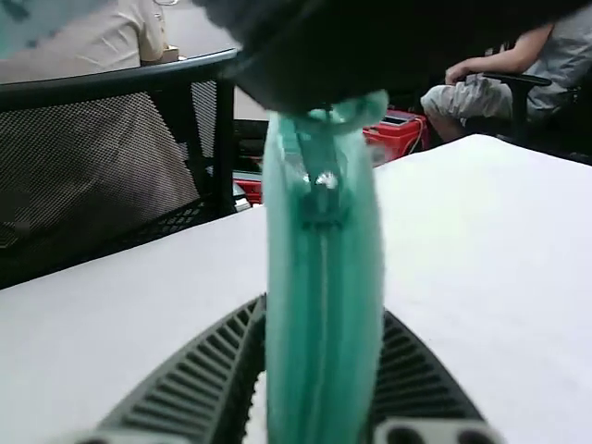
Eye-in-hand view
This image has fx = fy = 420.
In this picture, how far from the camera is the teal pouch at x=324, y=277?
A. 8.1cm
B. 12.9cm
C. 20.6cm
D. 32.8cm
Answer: A
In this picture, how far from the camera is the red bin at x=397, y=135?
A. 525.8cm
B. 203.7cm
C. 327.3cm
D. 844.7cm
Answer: B
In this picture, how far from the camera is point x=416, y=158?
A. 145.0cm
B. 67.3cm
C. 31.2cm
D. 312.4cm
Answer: B
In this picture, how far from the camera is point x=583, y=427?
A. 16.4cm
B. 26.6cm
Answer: B
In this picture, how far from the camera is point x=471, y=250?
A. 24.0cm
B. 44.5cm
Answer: B
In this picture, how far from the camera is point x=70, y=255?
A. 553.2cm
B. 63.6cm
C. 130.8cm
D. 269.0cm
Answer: B
